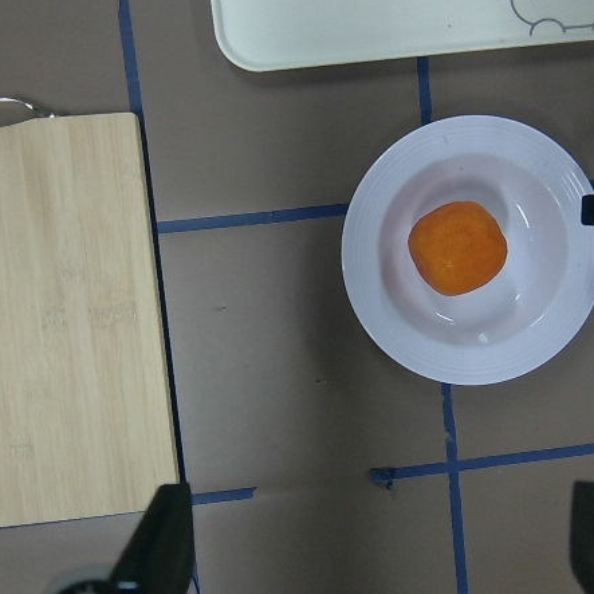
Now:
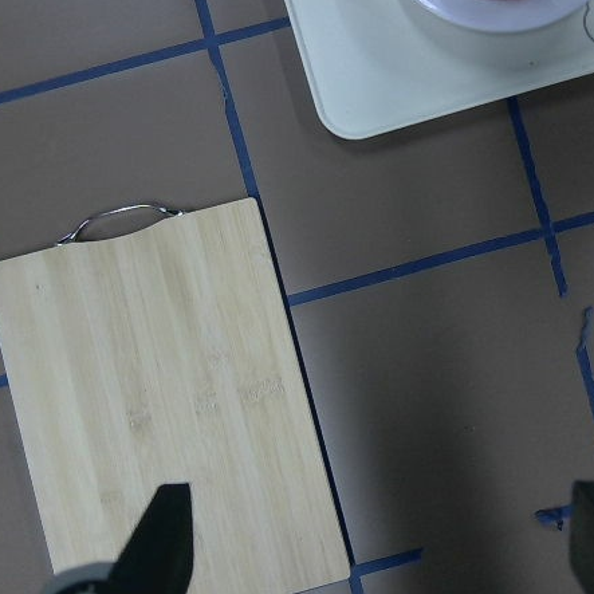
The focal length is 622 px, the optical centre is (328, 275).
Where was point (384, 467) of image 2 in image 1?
[228, 407]
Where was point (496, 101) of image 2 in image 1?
[407, 58]
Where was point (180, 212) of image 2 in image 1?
[52, 114]
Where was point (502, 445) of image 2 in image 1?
[347, 403]
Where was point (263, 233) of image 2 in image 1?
[139, 153]
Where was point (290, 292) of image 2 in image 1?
[160, 219]
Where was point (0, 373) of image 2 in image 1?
out of view
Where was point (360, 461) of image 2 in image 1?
[205, 398]
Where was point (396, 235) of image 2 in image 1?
[279, 179]
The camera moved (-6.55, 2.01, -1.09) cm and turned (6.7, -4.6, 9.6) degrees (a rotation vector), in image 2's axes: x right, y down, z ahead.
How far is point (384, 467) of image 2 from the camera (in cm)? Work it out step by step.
In image 1: (228, 407)
Lens distortion: small
Corrected for the turn = (228, 407) rotated by (-6.7, 4.6, -9.6) degrees = (306, 495)
Disparity in x = 306 - 384 = -78 px
Pixels from centre = 306 - 328 = -22 px
Depth = (focal length × move right - pixels from centre × move ahead) / disparity = (622 × (-6.55) - (-22) × (-1.09)) / (-78) = (-4074.1 - 23.98) / (-78) = -4098.08 / (-78) = 52.5 cm
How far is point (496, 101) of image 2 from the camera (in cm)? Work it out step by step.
In image 1: (407, 58)
Lens distortion: small
Corrected for the turn = (407, 58) rotated by (-6.7, 4.6, -9.6) degrees = (424, 121)
Disparity in x = 424 - 496 = -72 px
Pixels from centre = 424 - 328 = 96 px
Depth = (focal length × move right - pixels from centre × move ahead) / disparity = (622 × (-6.55) - 96 × (-1.09)) / (-72) = (-4074.1 - (-104.64)) / (-72) = -3969.46 / (-72) = 55.1 cm
